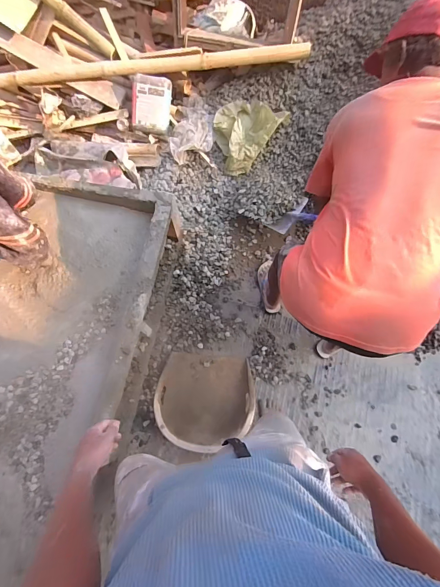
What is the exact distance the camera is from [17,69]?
1596 millimetres

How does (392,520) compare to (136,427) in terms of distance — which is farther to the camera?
(136,427)

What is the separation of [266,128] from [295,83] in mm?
253

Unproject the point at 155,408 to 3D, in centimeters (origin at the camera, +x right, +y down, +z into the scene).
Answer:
(-26.2, 46.5, 127.9)

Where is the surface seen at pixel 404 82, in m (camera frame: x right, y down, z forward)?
(0.422, -0.483, 0.722)

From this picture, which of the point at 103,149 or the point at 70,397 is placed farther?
the point at 103,149

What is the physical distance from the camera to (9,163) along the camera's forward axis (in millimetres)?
1633

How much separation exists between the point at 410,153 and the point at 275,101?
1155mm

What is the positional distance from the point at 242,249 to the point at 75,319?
85.9 cm

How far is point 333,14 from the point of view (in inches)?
55.06

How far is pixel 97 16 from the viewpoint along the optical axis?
1502mm

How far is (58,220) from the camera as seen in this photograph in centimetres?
133.9

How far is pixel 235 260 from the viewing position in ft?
5.329

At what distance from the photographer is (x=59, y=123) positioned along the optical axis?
1595mm

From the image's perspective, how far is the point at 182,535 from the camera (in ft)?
1.100

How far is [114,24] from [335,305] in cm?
176.2

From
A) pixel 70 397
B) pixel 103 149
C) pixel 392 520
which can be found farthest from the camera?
pixel 103 149

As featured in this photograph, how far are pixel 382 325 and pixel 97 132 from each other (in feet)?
5.351

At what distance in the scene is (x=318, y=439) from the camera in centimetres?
138.1

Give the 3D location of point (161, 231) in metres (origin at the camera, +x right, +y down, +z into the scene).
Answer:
(-0.231, -0.242, 1.241)

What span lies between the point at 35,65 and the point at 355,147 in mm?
1642

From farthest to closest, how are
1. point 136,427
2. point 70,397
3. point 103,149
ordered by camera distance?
point 103,149, point 136,427, point 70,397
